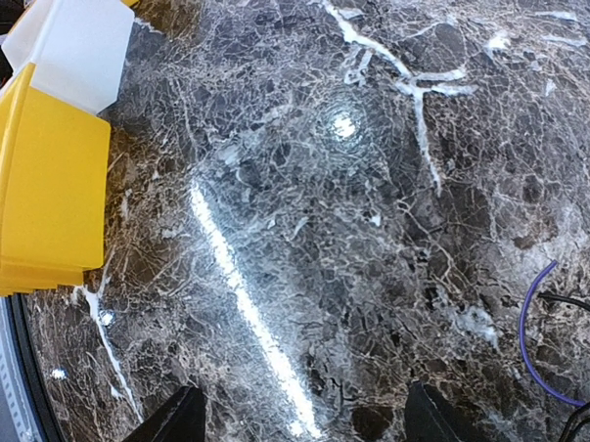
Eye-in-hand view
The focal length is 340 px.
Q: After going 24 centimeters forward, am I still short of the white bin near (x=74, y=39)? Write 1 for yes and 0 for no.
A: 0
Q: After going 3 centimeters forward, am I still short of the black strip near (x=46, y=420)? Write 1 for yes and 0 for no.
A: 1
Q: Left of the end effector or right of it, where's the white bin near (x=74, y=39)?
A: left
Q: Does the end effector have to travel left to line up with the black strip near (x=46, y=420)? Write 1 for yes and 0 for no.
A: 1
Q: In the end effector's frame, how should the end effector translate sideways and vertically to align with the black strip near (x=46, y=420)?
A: left 22.5 centimeters, then down 14.5 centimeters
